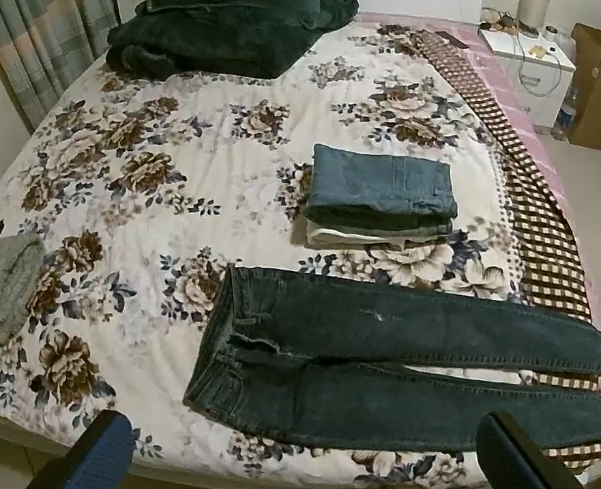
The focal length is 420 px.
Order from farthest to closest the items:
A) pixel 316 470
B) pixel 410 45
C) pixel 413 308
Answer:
pixel 410 45, pixel 413 308, pixel 316 470

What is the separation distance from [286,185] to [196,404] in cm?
56.4

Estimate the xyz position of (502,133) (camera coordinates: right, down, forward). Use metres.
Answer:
(0.599, -0.345, 1.117)

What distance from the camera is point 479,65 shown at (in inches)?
55.16

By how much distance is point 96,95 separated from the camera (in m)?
1.373

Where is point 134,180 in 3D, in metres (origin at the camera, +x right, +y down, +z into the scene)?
(-0.452, -0.182, 1.073)

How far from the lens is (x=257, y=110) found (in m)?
1.234

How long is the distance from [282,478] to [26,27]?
5.865 ft

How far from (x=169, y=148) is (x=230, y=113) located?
0.733ft

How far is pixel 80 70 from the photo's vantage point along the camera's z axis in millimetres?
1699

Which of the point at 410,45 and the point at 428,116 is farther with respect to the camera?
the point at 410,45

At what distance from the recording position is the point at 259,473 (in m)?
0.666

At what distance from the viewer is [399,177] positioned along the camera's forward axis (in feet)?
2.854

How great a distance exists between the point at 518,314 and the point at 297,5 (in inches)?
54.22

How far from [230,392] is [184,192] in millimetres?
534

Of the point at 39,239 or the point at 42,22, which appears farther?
the point at 42,22

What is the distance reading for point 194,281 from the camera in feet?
2.878

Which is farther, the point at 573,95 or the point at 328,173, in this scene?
the point at 573,95

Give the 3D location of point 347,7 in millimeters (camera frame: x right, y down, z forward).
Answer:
(199, -1034, 1592)

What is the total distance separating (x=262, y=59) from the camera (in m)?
1.332

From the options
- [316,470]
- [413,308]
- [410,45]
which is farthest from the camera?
[410,45]

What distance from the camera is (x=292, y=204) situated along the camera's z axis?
991 mm

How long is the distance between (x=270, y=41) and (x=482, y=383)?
1260mm
